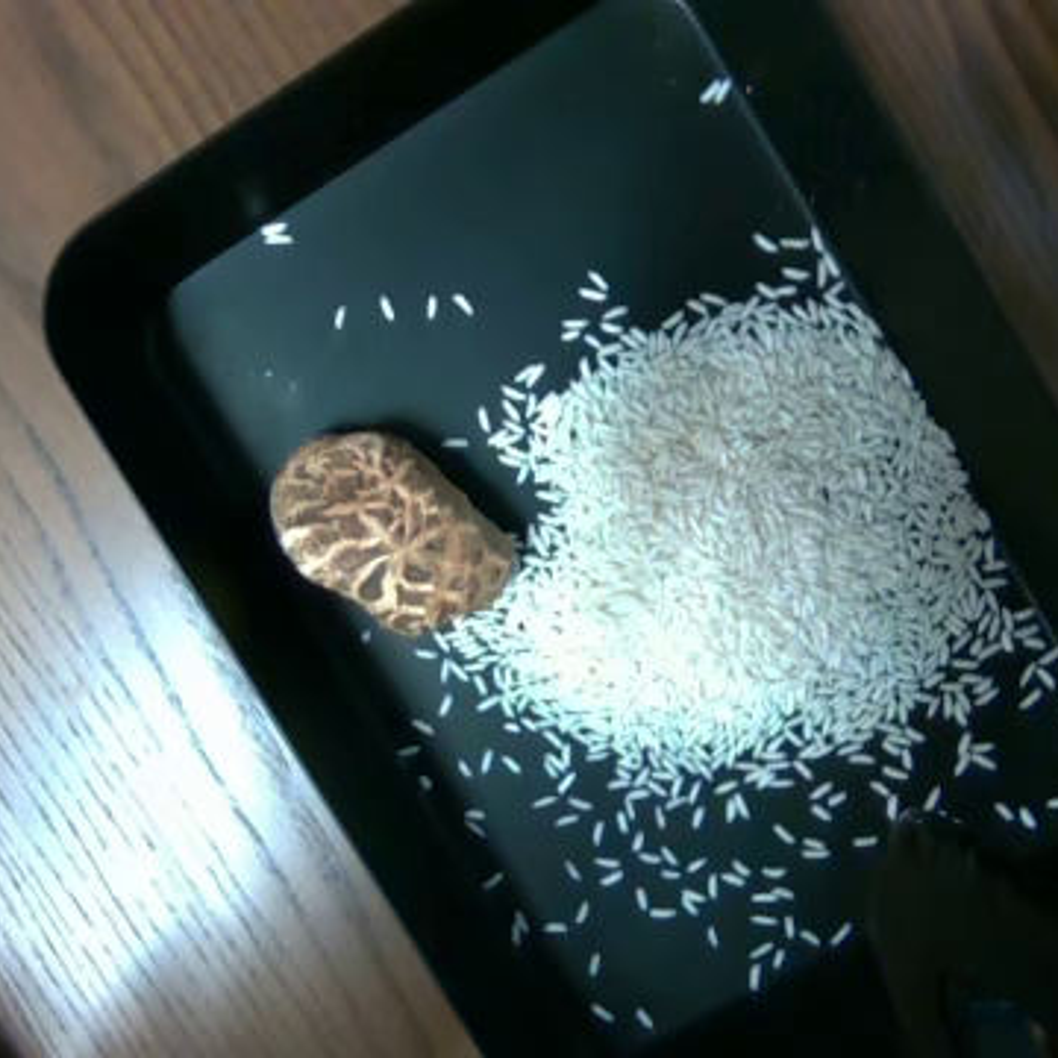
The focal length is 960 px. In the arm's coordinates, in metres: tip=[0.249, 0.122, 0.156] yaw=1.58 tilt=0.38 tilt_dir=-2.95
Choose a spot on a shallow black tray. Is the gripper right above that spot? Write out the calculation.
Shallow black tray: pixel (545, 180)
Spot straight below the gripper: (461, 615)
Error right in the picture ≈ 0.020 m
Error up in the picture ≈ 0.112 m
Picture right, in the arm's axes = (cos(yaw), sin(yaw)) = (cos(1.58), sin(1.58)) = (-0.009, 1.000)
Picture up, in the arm's axes = (-sin(yaw), cos(yaw)) = (-1.000, -0.009)
Move = error right × picture right + error up × picture up = 0.020 × (-0.009, 1.000) + 0.112 × (-1.000, -0.009) = (-0.112, 0.019) m
Goal = tip + move = (0.249, 0.122) + (-0.112, 0.019) = (0.137, 0.141) m
Distance to move = √((-0.112)² + 0.019²) = 0.114 m
Lined up (within 0.02 m)? 0.114 ≥ 0.02, so no
